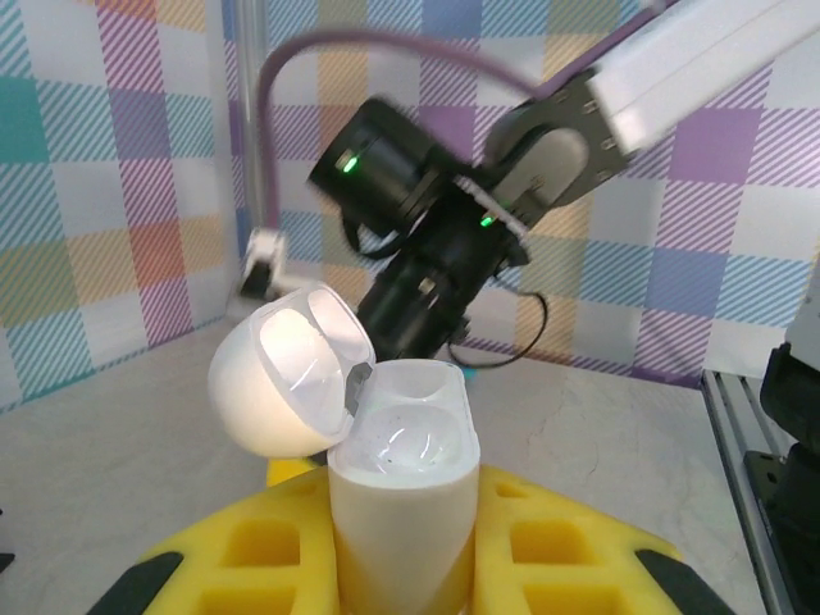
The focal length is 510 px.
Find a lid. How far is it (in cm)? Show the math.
Pixel: (288, 374)
Edges: (258, 310), (331, 445)
Apparent size = sqrt((331 - 258)^2 + (445 - 310)^2) = 153 px
True size: about 2.1 cm
Distance from the camera = focal length * true size / apparent size = 510 * 2.1 / 153 = 7.0 cm
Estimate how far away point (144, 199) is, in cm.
70.0
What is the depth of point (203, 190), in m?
0.796
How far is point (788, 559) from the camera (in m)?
0.364
